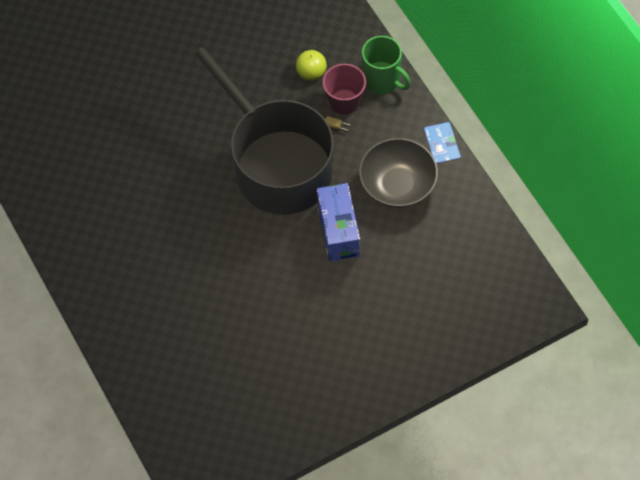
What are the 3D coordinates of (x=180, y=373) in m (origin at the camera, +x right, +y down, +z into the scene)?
(-0.266, 0.255, 3.437)

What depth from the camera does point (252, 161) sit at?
3647 millimetres

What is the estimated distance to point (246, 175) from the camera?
350.5cm

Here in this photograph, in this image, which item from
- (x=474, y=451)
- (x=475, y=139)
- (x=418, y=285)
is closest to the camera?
(x=418, y=285)

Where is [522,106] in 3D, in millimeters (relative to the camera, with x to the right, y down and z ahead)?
(474, -313, 4223)

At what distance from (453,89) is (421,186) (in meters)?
1.022

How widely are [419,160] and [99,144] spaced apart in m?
0.652

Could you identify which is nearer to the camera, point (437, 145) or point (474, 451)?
point (437, 145)

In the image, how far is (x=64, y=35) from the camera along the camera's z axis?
380.1 centimetres

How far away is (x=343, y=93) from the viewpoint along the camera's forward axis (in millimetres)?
3720

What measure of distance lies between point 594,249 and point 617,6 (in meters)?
0.841

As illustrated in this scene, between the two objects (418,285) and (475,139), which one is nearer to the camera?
(418,285)

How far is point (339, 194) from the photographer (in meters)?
3.530

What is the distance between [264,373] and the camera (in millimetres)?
3435

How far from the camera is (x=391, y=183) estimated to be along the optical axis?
3619 millimetres

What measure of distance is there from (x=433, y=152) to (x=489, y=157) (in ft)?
2.813

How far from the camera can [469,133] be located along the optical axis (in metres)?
4.523
